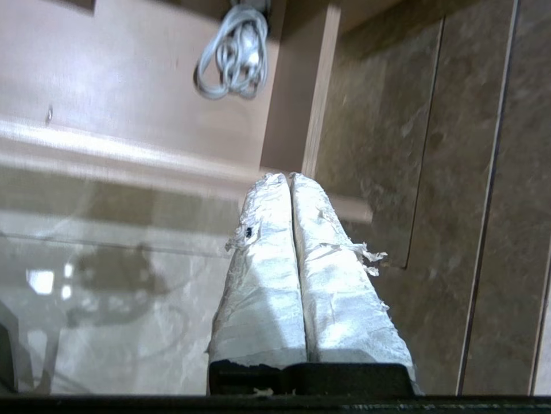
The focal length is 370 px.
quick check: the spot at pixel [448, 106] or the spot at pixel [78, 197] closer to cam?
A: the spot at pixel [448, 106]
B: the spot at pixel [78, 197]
A
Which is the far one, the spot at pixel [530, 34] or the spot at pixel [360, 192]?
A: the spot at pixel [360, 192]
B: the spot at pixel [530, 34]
A
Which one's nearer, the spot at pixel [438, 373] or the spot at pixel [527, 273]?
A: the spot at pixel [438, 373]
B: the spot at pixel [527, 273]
B
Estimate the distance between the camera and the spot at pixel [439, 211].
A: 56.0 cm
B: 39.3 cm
B
